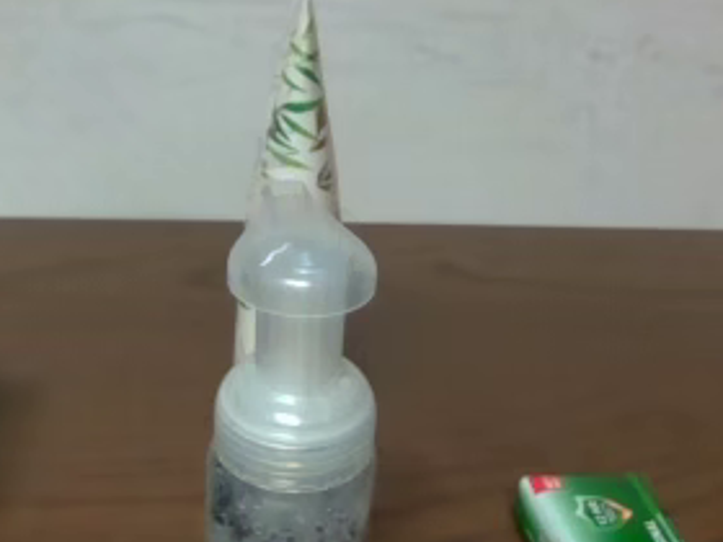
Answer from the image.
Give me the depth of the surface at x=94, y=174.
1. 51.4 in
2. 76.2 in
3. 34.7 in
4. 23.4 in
4
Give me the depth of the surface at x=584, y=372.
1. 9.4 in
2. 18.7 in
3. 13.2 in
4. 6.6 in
2
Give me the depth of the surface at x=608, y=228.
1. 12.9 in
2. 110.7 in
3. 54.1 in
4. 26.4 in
4
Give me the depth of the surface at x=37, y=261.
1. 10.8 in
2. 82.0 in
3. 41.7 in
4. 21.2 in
4
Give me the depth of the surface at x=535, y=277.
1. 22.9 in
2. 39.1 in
1
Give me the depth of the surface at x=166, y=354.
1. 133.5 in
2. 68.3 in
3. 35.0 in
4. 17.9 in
4
